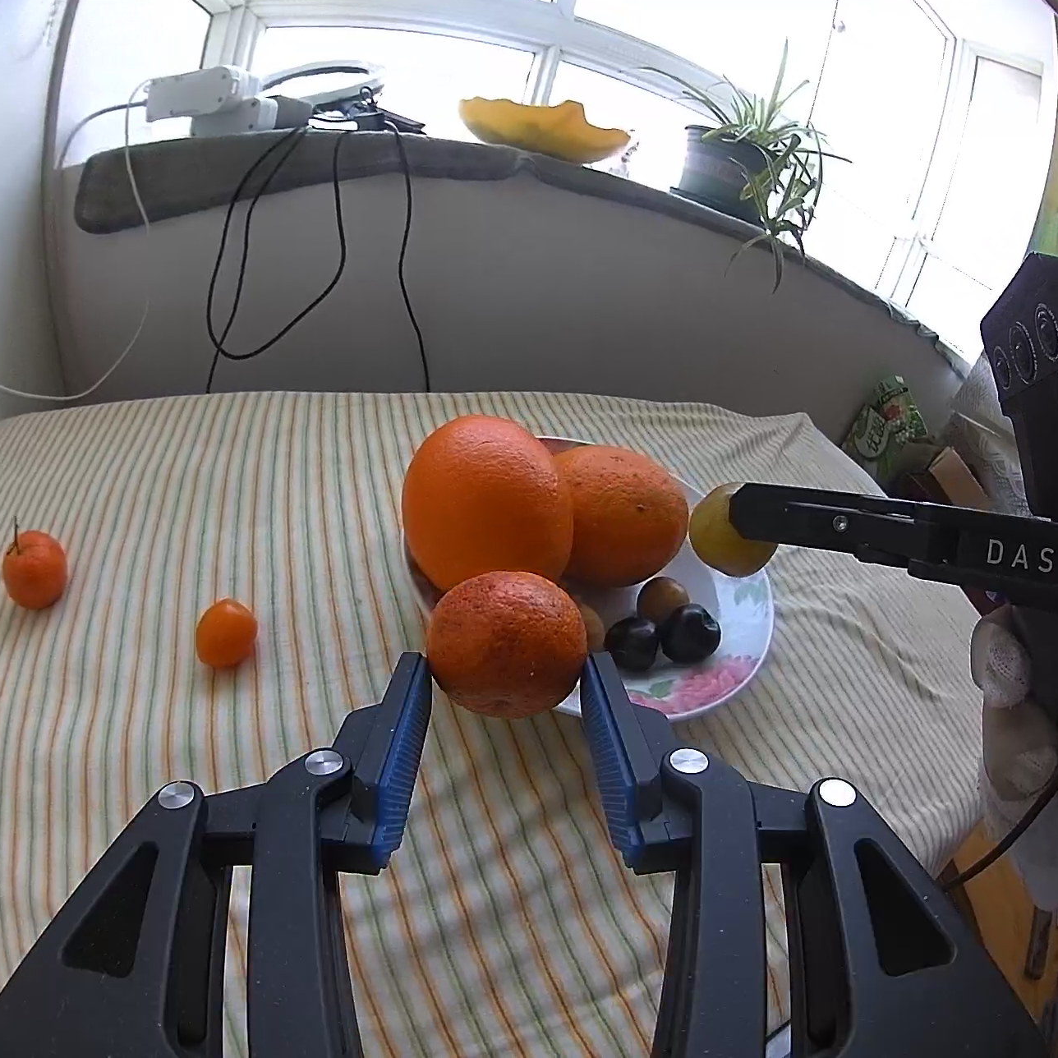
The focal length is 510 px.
1. With pixel columns counted from the left edge, is the centre column minus the pear's column positive or negative?
negative
2. Which appears later when sweeping across the photo from right to left, the mandarin at (507, 645) or the potted plant?
the mandarin
3. In a depth map where nearer surfaces are rendered brighter, which of the potted plant or the mandarin at (507, 645) would appear darker?
the potted plant
4. With image x growing to the right, if the target is the pear and the gripper is at the mandarin at (507, 645), is the error (target x minus gripper x) negative or positive?
positive
5. Would the potted plant survive a crop that discards the right half of the image?
no
6. Is the floral plate at (749, 623) closer to the left or right edge of the photo?
right
